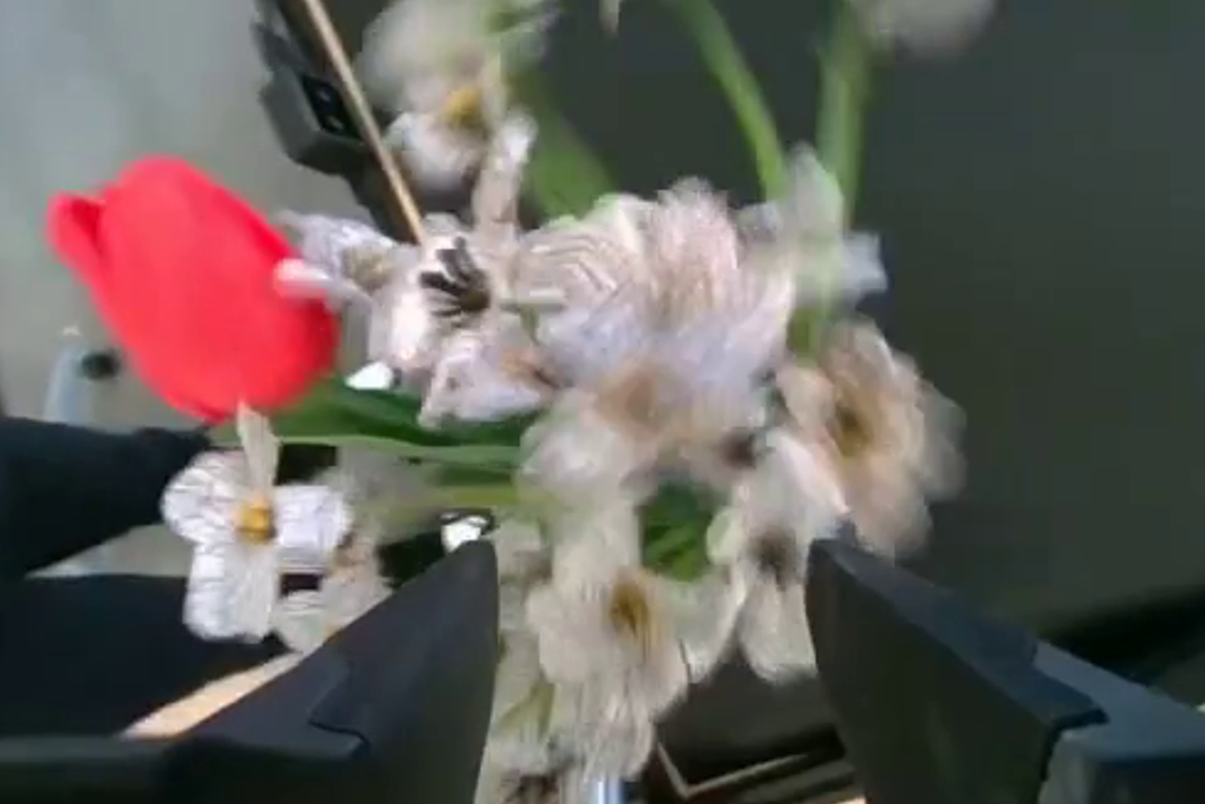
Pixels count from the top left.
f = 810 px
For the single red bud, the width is 3 centimeters.
